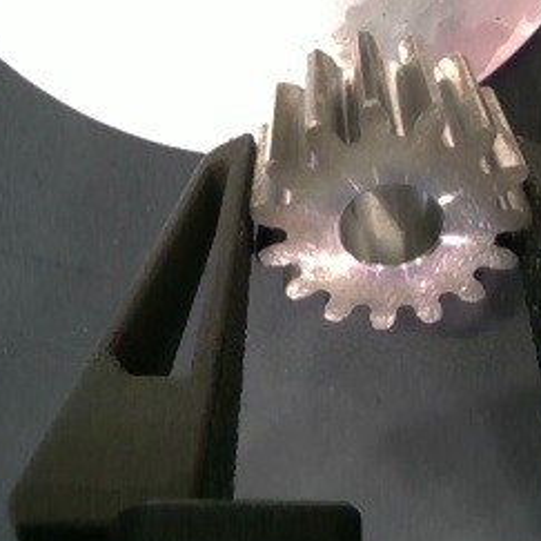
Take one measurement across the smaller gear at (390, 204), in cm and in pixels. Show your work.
True span ≈ 4.7 cm
Endpoints: (372, 325), (415, 43)
Span in pixels = √((415 - 372)² + (325 - 43)²) = 285 px
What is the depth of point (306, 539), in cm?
6.0
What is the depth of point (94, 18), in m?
0.14
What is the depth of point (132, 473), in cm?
6.8
